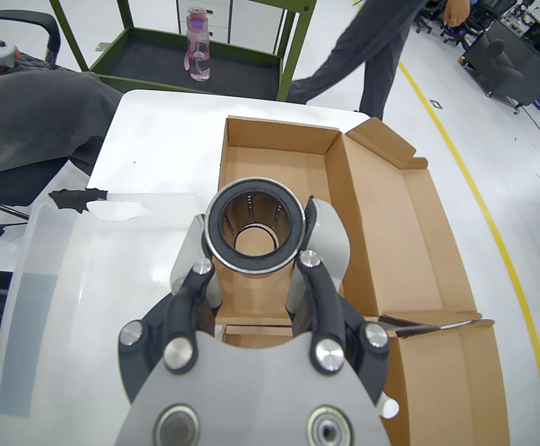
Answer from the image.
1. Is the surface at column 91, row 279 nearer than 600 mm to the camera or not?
yes
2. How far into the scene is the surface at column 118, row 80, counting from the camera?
around 611 mm
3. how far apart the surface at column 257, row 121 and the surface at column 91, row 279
around 358 mm
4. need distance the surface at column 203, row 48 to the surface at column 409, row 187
around 783 mm
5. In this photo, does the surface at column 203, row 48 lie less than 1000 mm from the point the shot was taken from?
yes
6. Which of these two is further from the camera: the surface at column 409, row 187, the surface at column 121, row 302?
the surface at column 409, row 187
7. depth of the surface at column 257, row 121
around 354 mm
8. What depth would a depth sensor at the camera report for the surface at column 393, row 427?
around 218 mm
